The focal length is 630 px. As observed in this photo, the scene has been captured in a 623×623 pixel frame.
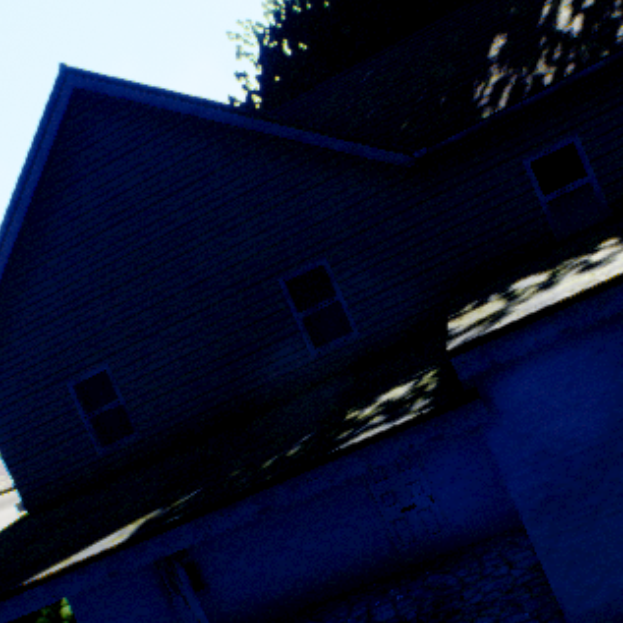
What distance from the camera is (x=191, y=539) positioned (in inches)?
287

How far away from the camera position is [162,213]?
521 inches

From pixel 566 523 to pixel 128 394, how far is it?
963 cm

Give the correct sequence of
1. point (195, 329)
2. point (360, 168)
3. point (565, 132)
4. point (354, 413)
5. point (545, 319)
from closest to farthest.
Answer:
point (545, 319) < point (354, 413) < point (565, 132) < point (360, 168) < point (195, 329)

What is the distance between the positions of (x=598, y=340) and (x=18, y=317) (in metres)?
12.0

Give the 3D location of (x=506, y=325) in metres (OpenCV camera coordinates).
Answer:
(1.99, 0.15, 6.19)

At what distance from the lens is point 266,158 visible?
41.3ft

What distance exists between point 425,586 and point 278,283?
620 cm

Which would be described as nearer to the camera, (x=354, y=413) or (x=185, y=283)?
(x=354, y=413)

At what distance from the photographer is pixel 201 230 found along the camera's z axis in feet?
42.5

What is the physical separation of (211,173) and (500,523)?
864 centimetres

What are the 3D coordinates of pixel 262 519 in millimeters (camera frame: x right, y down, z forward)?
(-936, 4188, 12407)

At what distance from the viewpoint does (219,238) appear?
1285cm

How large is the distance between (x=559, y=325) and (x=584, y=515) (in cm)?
201

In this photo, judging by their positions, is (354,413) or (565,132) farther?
(565,132)

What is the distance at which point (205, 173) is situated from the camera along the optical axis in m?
13.0

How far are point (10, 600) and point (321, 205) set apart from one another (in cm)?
795

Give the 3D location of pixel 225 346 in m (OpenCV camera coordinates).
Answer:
(-1.61, 0.77, 12.75)

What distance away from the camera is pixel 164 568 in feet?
26.3

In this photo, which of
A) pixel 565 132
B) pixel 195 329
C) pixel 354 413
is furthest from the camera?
pixel 195 329

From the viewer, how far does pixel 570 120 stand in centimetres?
1089

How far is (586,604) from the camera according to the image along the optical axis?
19.5 feet

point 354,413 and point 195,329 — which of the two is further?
point 195,329
